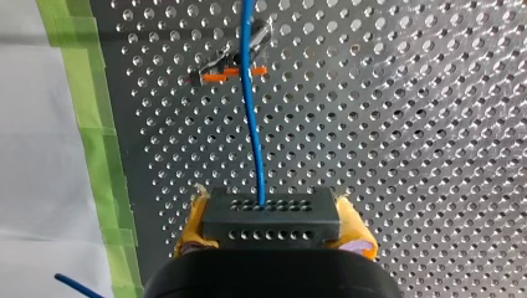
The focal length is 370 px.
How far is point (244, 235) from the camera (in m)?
0.113
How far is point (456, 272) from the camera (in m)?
0.418
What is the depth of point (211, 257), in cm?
8.2
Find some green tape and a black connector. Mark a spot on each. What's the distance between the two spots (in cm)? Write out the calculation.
Green tape: at (93, 154), depth ≈ 40.3 cm
Black connector: at (271, 217), depth ≈ 11.2 cm
Gap in the image plane ≈ 18.7 cm
Depth gap = 40.3 - 11.2 = 29.1 cm
Straight-line distance = √(gap in the image plane² + depth gap²) = √(18.7² + 29.1²) = 34.6 cm
